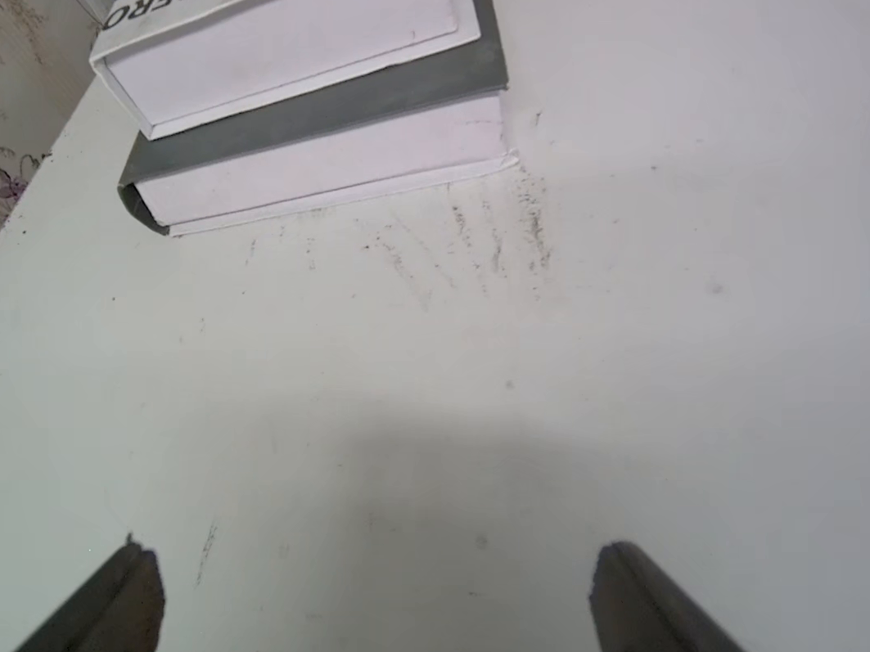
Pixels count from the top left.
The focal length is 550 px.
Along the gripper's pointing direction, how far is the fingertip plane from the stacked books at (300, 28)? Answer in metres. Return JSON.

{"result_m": 0.170}

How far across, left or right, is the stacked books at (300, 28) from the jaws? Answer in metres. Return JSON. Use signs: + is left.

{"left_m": 0.031}

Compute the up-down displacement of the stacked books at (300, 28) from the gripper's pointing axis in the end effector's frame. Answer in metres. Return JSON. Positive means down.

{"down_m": -0.065}

